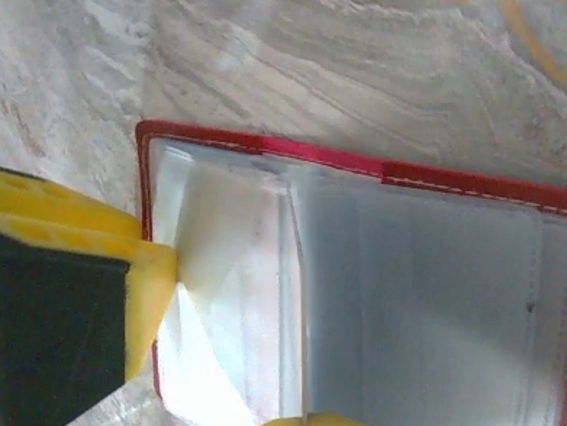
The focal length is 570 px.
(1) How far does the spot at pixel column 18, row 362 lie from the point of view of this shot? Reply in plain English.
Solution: The distance between the lens and the spot at pixel column 18, row 362 is 13.0 cm.
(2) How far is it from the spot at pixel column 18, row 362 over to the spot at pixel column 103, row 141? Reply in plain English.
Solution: Measured in 3D, the distance from the spot at pixel column 18, row 362 to the spot at pixel column 103, row 141 is 10.4 cm.
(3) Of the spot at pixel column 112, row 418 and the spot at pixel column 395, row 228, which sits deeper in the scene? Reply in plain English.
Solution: Of the spot at pixel column 112, row 418 and the spot at pixel column 395, row 228, the one with the larger depth is the spot at pixel column 112, row 418.
